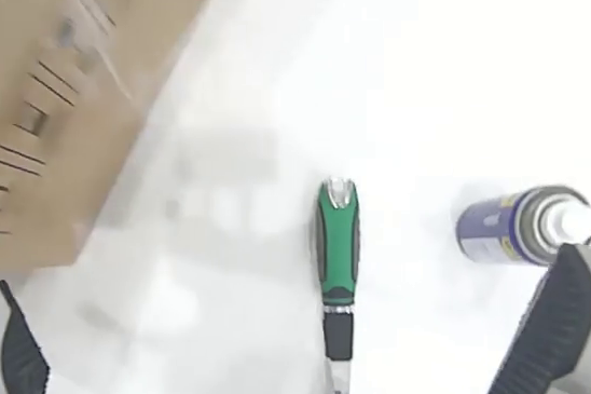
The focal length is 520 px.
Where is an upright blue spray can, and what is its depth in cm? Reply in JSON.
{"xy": [514, 226], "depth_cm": 28.1}
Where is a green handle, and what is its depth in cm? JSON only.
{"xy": [339, 245], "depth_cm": 34.1}
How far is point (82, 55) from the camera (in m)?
0.240
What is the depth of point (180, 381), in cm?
36.1
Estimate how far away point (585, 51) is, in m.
0.371
